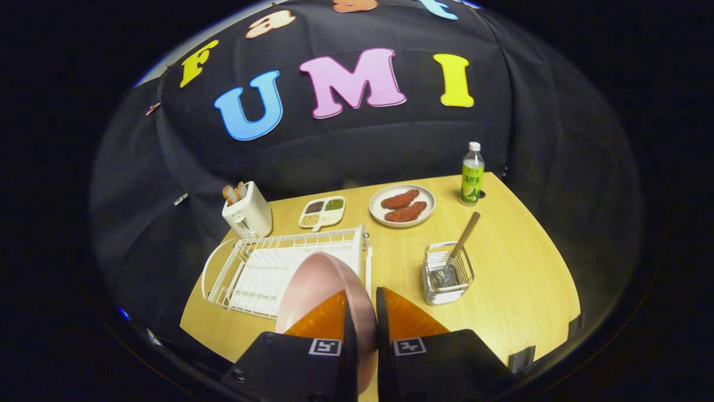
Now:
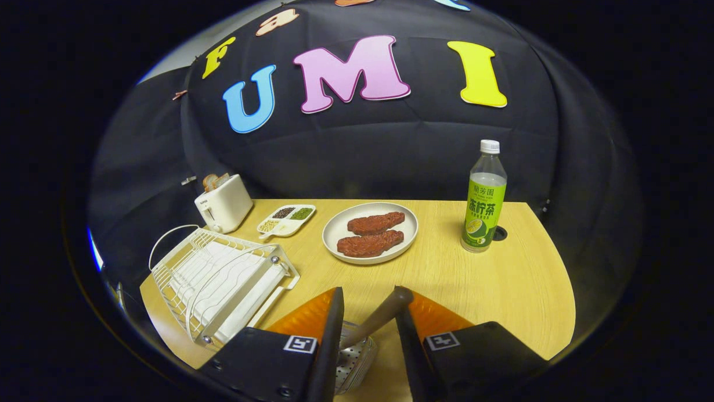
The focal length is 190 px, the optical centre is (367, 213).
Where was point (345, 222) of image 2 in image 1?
[378, 203]
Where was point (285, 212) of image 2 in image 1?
[316, 206]
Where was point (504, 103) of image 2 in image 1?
[471, 103]
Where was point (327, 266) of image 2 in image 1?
[385, 235]
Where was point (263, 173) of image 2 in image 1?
[270, 177]
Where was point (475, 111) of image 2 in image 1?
[451, 110]
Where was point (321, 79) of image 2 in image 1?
[331, 88]
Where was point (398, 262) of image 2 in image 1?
[430, 220]
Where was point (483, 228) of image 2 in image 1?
[474, 191]
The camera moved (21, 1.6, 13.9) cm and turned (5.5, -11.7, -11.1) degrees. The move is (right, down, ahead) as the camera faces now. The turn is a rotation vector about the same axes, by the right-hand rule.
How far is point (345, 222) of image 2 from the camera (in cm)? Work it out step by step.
In image 1: (378, 203)
Lens distortion: small
Without the rotation = (378, 203) rotated by (-5.5, 11.7, 11.1) degrees = (418, 227)
Parallax in x = 418 - 345 = 73 px
Pixels from centre = 418 - 367 = 51 px
Depth = (focal length * move right - pixels from centre * move ahead) / parallax = (190 * 21 - 51 * 13.9) / 73 = (3990 - 708.9) / 73 = 3281.1 / 73 = 44.9 cm
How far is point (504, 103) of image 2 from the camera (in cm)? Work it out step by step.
In image 1: (471, 103)
Lens distortion: too large to triangulate
Estimated depth ~ 36.2 cm
